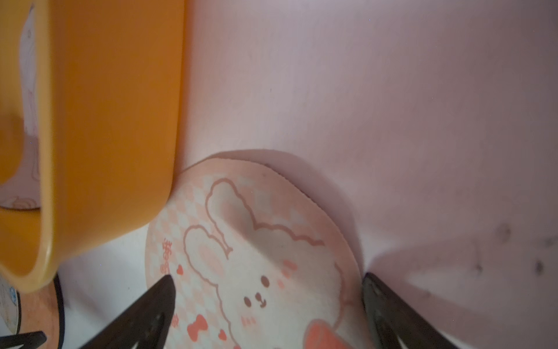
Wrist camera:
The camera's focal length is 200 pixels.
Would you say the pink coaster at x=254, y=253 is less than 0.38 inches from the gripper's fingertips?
no

